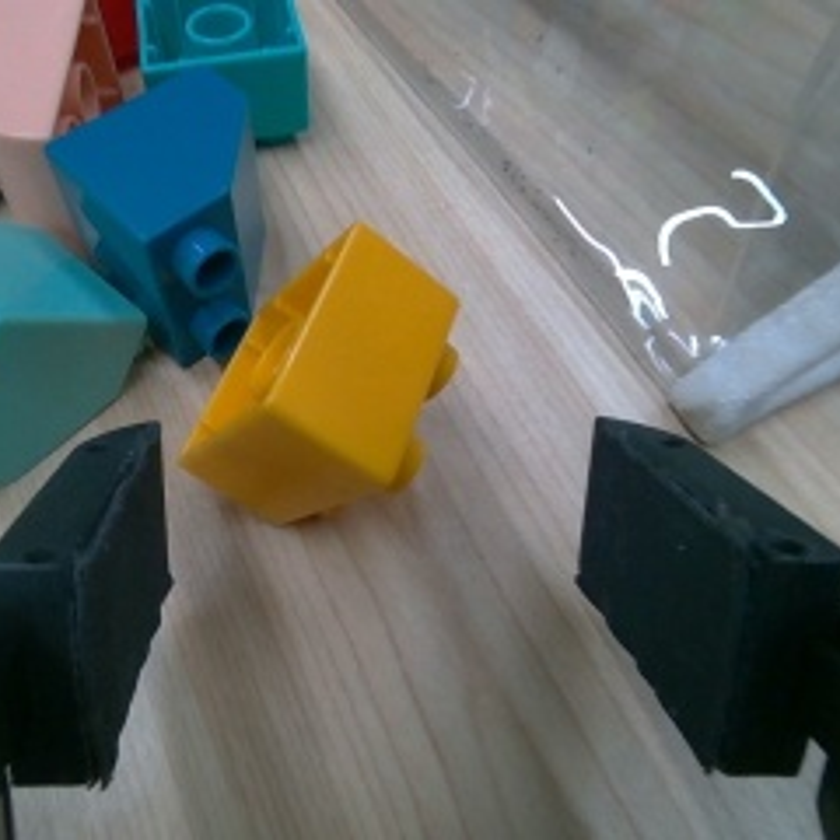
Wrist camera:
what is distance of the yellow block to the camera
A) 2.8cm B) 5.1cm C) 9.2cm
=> C
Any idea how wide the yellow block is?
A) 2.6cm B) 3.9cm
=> A
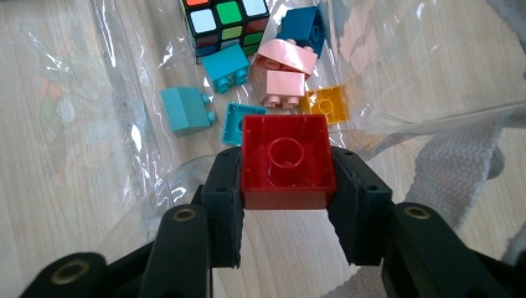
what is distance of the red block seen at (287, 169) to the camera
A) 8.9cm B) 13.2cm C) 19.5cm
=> A
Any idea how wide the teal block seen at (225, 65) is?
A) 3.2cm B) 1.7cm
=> A
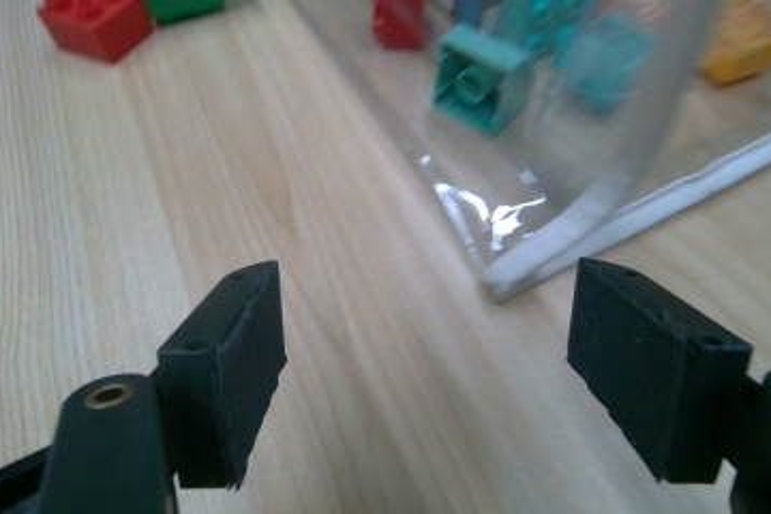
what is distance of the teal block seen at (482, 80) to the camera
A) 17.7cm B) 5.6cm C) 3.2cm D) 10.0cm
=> A
